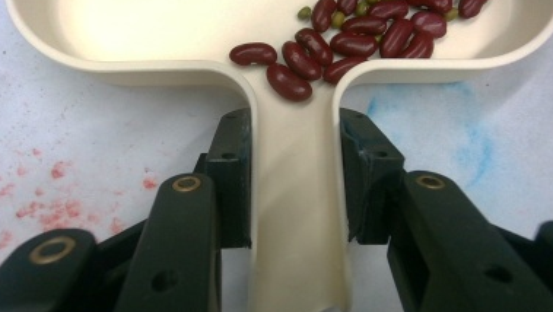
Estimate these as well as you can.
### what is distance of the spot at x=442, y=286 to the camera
about 2.1 inches

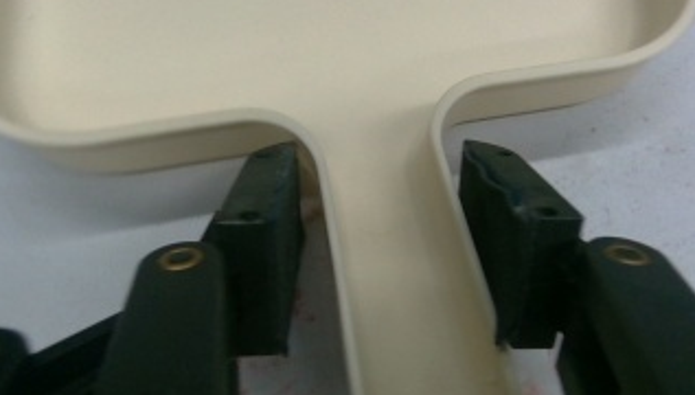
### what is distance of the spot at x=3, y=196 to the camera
about 4.4 inches

